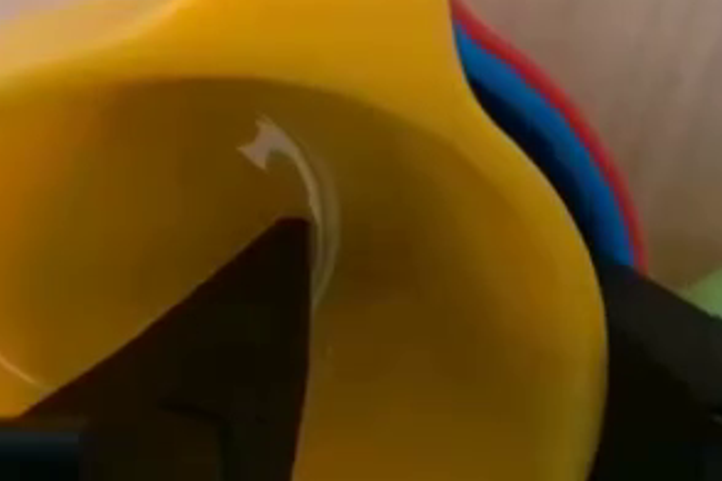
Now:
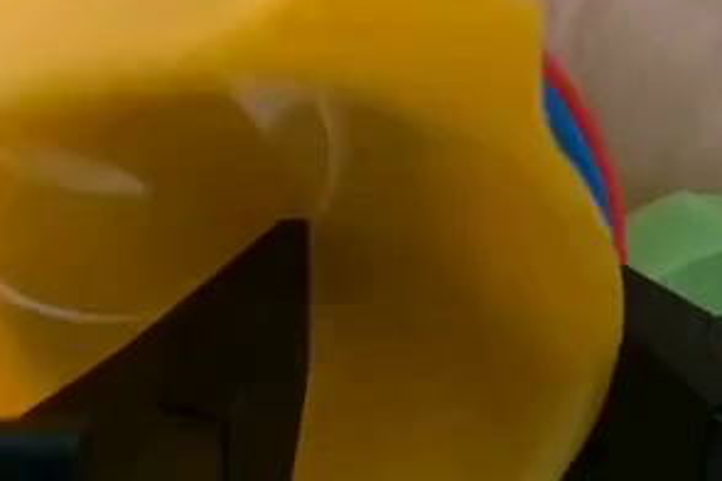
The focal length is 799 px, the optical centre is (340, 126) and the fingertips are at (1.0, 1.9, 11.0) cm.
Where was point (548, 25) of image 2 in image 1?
[670, 79]
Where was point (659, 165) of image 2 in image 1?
out of view
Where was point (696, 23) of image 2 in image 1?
out of view
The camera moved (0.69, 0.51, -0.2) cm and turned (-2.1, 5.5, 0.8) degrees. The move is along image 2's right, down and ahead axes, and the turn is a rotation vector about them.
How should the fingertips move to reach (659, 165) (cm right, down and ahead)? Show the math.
In image 1: out of view, so can't triangulate
Depth ≈ 15.2 cm
Right of the camera = (x − centre x) × depth ÷ focal length = (659 − 340) × 15.2 ÷ 799 = 6.1 cm
Down from the camera = (y − centre y) × depth ÷ focal length = (165 − 126) × 15.2 ÷ 799 = 0.7 cm
From the fingertips = (right, down, depth) − fingertips = (6.1, 0.7, 15.2) − (1.0, 1.9, 11.0) = (5.1, -1.2, 4.2) cm
Between the fingers? no
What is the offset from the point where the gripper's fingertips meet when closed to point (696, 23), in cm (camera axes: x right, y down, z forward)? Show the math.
In image 1: out of view, so can't triangulate
Depth ≈ 14.7 cm
Right of the camera = (x − centre x) × depth ÷ focal length = (696 − 340) × 14.7 ÷ 799 = 6.5 cm
Down from the camera = (y − centre y) × depth ÷ focal length = (23 − 126) × 14.7 ÷ 799 = -1.9 cm
From the fingertips = (right, down, depth) − fingertips = (6.5, -1.9, 14.7) − (1.0, 1.9, 11.0) = (5.5, -3.8, 3.7) cm
Between the fingers? no
